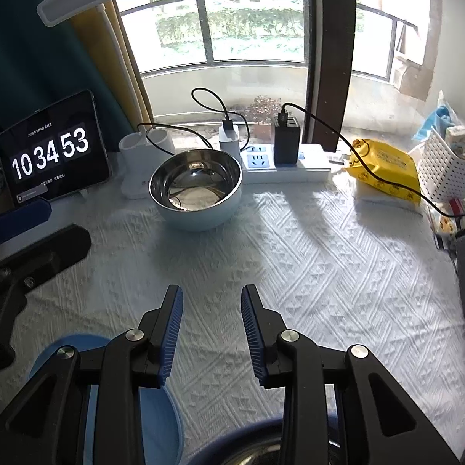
Operator: Would cropping away the right half of this picture keep the yellow pack in view?
Robot: No.
Operator: For a narrow frame that holds only half the photo, right or left, which half should go in so the part of the blue plate seen at 162,428 is included?
Robot: Left.
